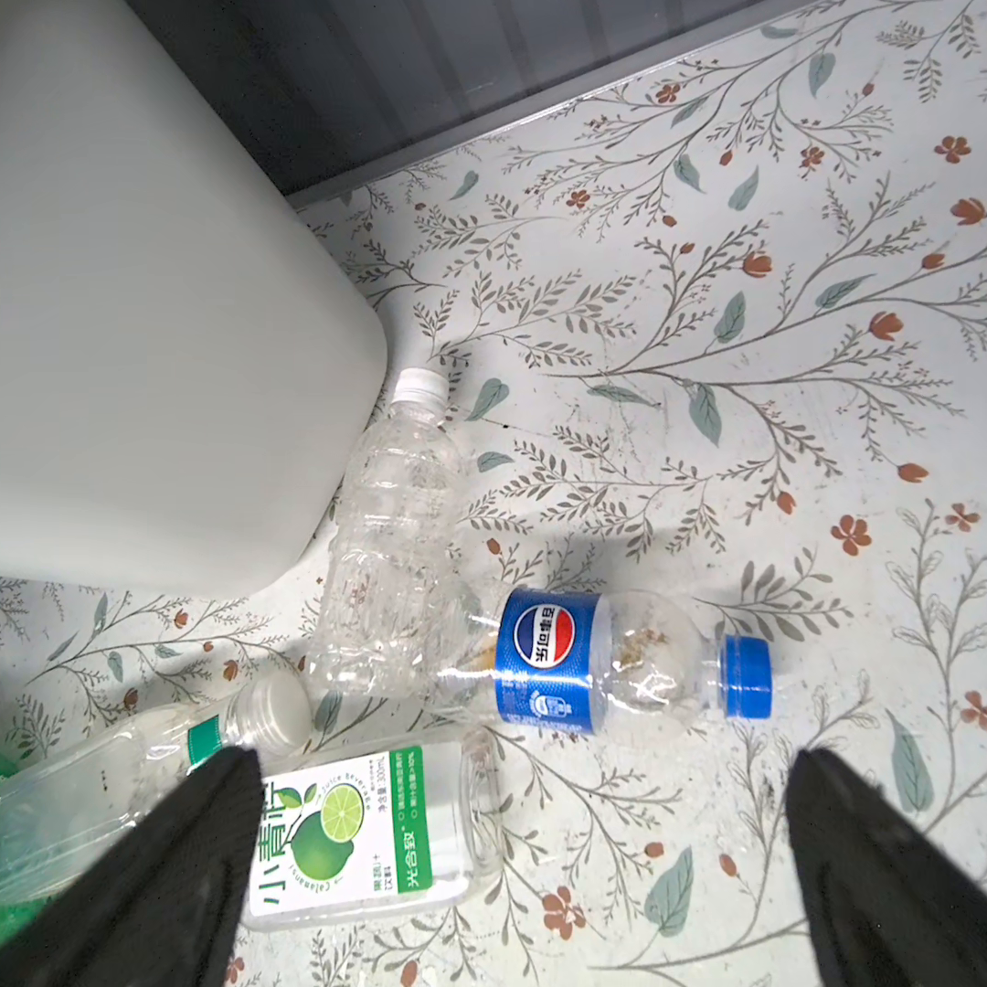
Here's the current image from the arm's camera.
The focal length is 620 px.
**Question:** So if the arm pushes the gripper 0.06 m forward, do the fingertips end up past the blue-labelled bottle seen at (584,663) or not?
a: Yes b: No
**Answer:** b

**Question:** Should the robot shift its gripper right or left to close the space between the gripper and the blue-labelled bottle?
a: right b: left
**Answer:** a

